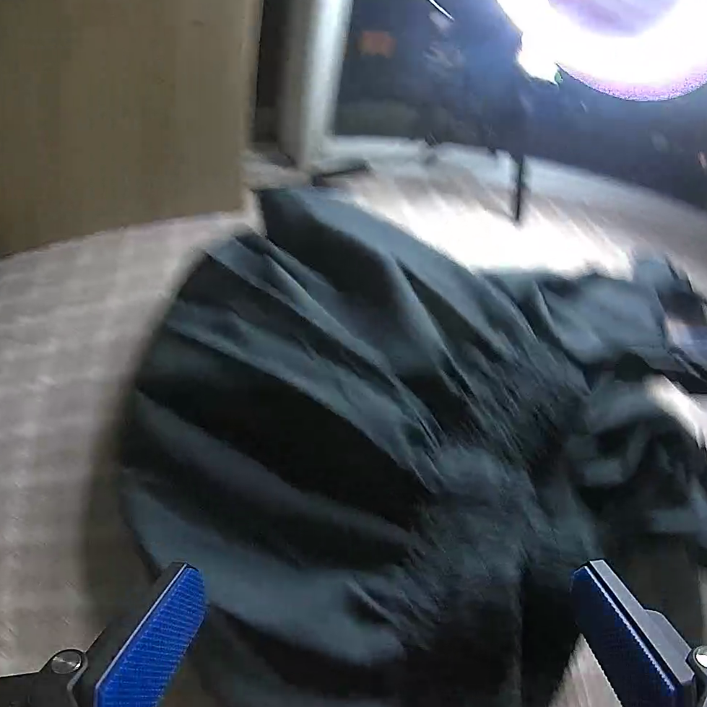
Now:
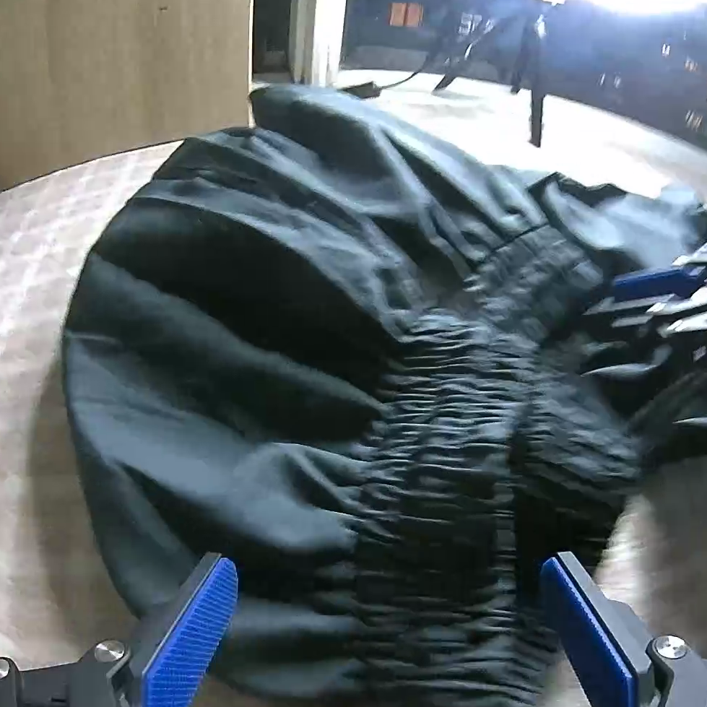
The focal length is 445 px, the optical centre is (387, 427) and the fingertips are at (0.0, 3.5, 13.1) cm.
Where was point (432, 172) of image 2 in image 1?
[438, 301]
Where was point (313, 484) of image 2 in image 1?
[363, 604]
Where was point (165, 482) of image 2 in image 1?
[240, 611]
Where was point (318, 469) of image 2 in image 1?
[366, 592]
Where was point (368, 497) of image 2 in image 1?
[408, 611]
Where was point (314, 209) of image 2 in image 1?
[340, 358]
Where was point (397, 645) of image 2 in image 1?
out of view
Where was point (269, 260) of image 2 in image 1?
[303, 411]
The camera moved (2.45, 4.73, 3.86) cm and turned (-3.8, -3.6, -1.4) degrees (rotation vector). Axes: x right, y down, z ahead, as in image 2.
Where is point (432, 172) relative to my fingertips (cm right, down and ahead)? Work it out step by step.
Same point in image 1: (438, 301)
Lens distortion: too large to triangulate
Depth by eye: about 19.4 cm
Right of the camera: about 2.2 cm
Down from the camera: about -12.6 cm
Offset = (right, down, depth) - fingertips = (2.2, -12.6, 19.4) - (0.0, 3.5, 13.1) = (2.2, -16.1, 6.3) cm
Would closing now pinch that exact spot? no
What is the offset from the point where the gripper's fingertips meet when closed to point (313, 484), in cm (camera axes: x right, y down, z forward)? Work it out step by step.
Same point in image 1: (363, 604)
Lens distortion: too large to triangulate
Depth by eye: about 13.5 cm
Right of the camera = (x - centre x) * depth / focal length = (313 - 387) * 13.5 / 445 = -2.2 cm
Down from the camera = (y - centre y) * depth / focal length = (484 - 427) * 13.5 / 445 = 1.7 cm
Offset = (right, down, depth) - fingertips = (-2.2, 1.7, 13.5) - (0.0, 3.5, 13.1) = (-2.2, -1.8, 0.4) cm
Would closing now pinch that exact spot? maybe
